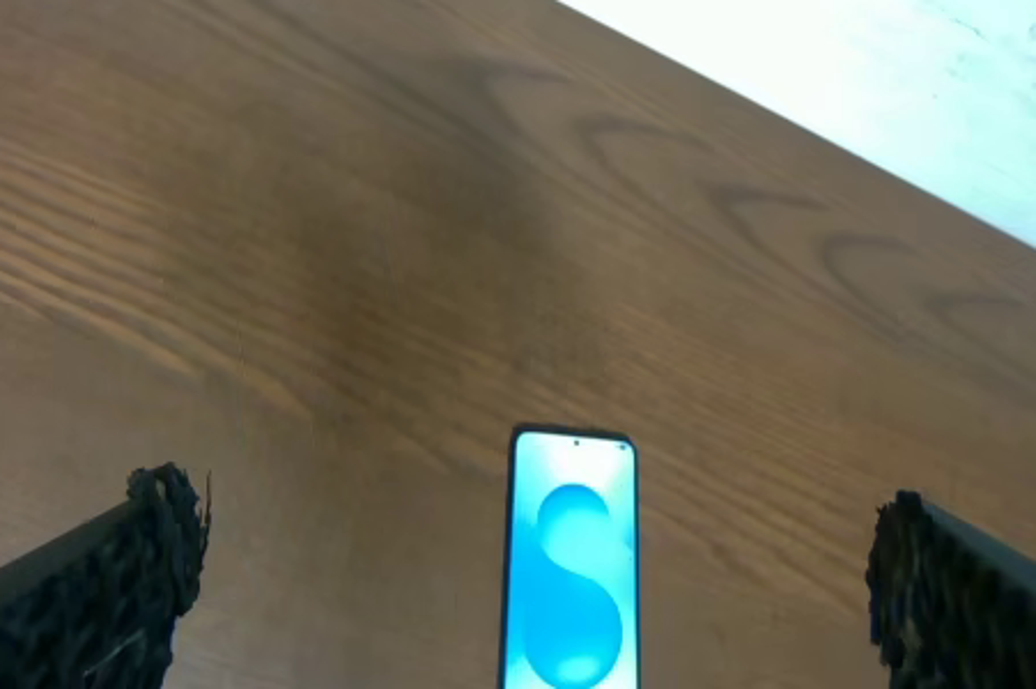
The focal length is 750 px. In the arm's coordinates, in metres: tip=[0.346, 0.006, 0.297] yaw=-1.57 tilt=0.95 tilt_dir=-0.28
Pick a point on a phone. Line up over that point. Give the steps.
Phone: at (568, 593)
Spot straight below the gripper: (300, 599)
Error right in the picture ≈ 0.134 m
Error up in the picture ≈ 0.005 m
Picture right, in the arm's axes = (cos(yaw), sin(yaw)) = (cos(-1.57), sin(-1.57)) = (0.001, -1.000)
Picture up, in the arm's axes = (-sin(yaw), cos(yaw)) = (1.000, 0.001)
Move = error right · picture right + error up · picture up = 0.134 · (0.001, -1.000) + 0.005 · (1.000, 0.001) = (0.005, -0.134) m
New position = tip + move = (0.346, 0.006) + (0.005, -0.134) = (0.351, -0.128) m
Length of the move = √(0.005² + (-0.134)²) = 0.134 m
Lined up to begin with (within 0.02 m)? 0.134 ≥ 0.02, so no
